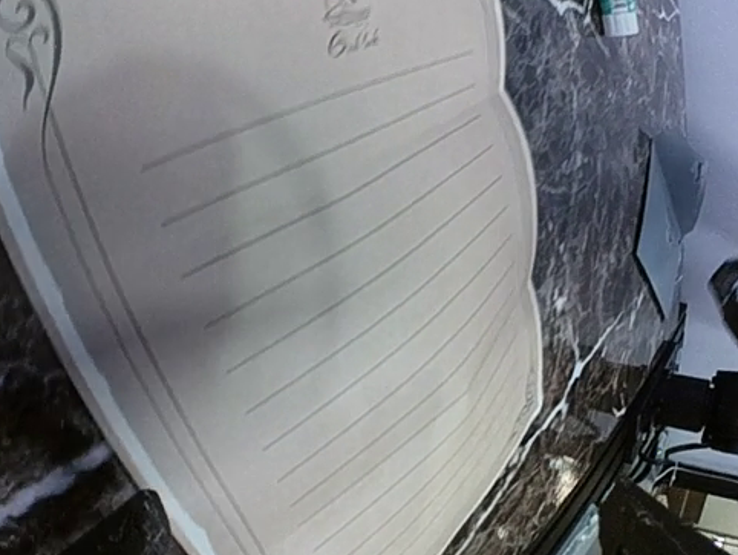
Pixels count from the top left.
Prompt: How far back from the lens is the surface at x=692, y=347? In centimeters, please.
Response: 68.9 centimeters.

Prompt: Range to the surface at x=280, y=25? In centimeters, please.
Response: 11.9 centimeters.

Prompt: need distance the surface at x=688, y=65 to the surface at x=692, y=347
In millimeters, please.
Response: 413 millimeters.

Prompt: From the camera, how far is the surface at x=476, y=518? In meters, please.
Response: 0.239 meters.

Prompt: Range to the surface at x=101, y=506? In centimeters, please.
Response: 10.1 centimeters.

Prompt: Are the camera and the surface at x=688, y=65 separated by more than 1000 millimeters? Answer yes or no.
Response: No.

